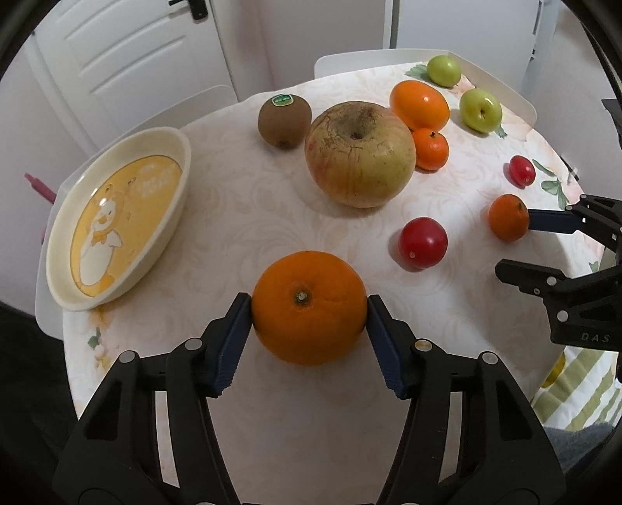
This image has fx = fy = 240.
(1) Check the photo: how much farther is the spot at pixel (130,254) than the spot at pixel (354,110)? (Unit: inches) Answer in a sentence.
Solution: I'd say 1.1 inches.
(2) Has the spot at pixel (175,150) got more than 3 inches of space between it and the camera? Yes or no?
Solution: Yes
(3) Is the spot at pixel (392,71) in excess of 20 inches from the lens? Yes or no?
Solution: No
(4) Please tell me the depth of the spot at pixel (243,250) as seen from the camera. (Unit: inches) Tell me briefly.
Solution: Approximately 6.1 inches.
(5) Range to the spot at pixel (435,409)? (Unit: inches) Answer in a sentence.
Solution: It's roughly 1.7 inches from the lens.
(6) Need depth of the spot at pixel (180,240) from the camera. (Unit: inches) Answer in a sentence.
Solution: I'd estimate 6.4 inches.
(7) How long would a straight line from the spot at pixel (130,254) to the spot at pixel (435,409) be? (Unit: inches) Tell me briefly.
Solution: Roughly 8.4 inches.
